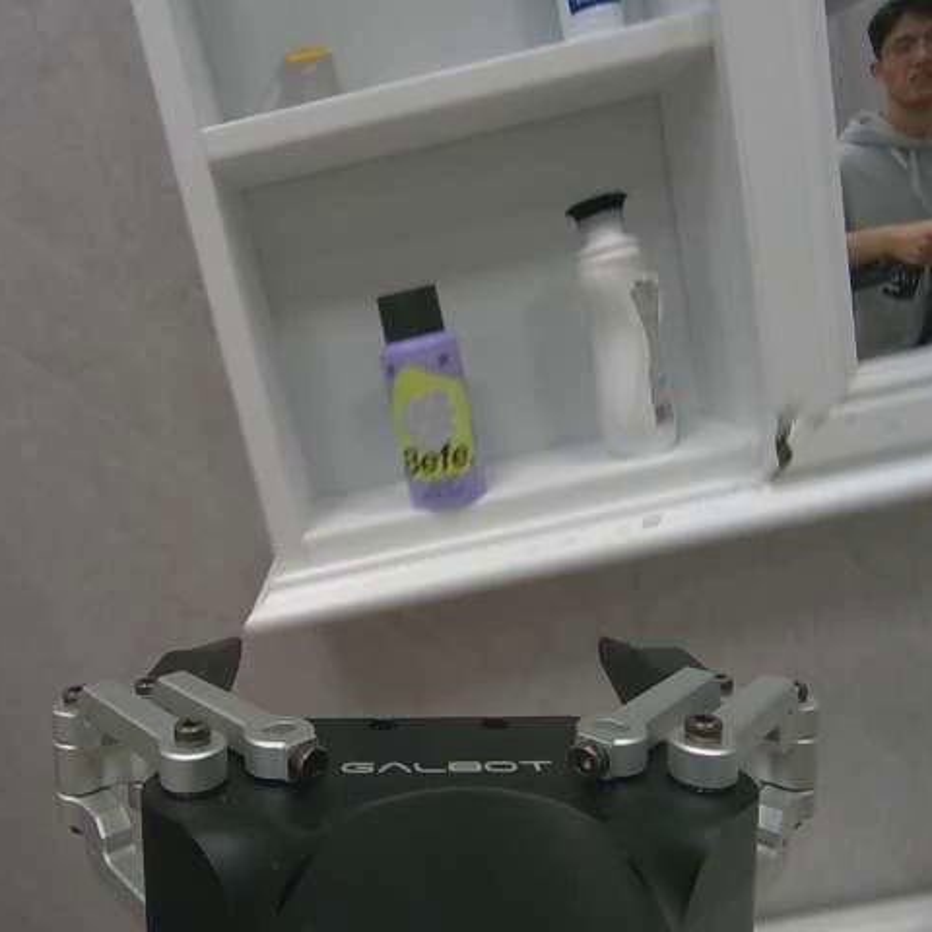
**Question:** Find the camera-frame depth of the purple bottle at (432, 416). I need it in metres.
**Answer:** 0.411 metres

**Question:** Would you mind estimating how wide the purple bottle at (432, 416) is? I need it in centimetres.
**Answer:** 4.1 centimetres

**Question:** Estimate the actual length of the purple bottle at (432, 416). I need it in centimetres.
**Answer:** 12.0 centimetres

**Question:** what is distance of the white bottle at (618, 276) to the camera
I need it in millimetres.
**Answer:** 414 millimetres

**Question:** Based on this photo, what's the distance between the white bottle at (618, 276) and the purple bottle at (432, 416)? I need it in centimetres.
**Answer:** 12.7 centimetres

